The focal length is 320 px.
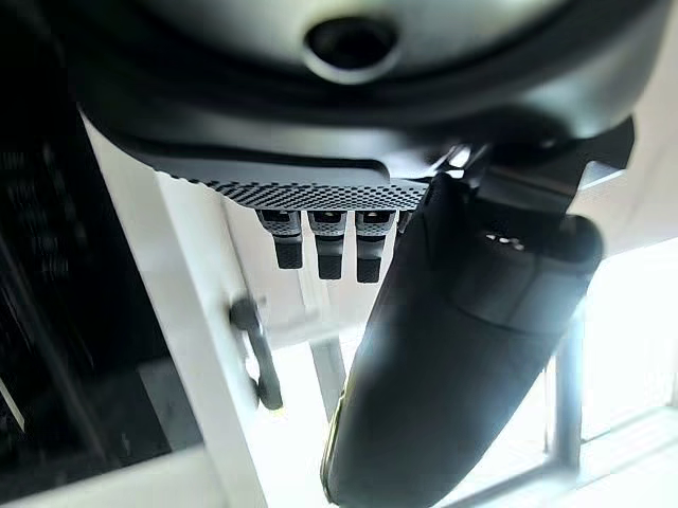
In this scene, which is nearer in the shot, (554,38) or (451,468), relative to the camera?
(554,38)

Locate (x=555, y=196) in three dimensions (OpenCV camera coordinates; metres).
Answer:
(0.032, -0.011, 0.051)

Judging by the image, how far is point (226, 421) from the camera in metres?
0.322

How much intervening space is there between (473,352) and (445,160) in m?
0.037

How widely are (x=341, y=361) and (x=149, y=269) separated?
745 millimetres

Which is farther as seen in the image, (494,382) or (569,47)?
(494,382)

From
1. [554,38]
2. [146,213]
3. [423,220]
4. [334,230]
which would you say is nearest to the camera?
[554,38]

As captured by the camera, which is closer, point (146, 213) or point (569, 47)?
point (569, 47)

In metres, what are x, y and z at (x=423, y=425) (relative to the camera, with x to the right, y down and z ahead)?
(0.016, 0.037, 0.075)

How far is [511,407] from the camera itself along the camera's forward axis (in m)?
0.070

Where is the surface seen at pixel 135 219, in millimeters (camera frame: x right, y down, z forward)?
(-181, -40, 266)

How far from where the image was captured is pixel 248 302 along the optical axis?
17.54 inches

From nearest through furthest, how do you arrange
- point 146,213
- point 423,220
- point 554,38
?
point 554,38
point 423,220
point 146,213

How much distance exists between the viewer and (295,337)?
2.932ft

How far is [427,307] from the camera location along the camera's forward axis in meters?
0.063

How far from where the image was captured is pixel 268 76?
4.4 centimetres

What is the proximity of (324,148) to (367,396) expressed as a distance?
57 millimetres

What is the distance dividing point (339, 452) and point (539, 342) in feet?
0.201

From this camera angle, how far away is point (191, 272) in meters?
0.294

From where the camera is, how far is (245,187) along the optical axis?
0.077 meters

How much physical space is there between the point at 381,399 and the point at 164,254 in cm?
27.0

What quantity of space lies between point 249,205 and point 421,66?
75 mm

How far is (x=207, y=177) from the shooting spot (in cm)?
6.3
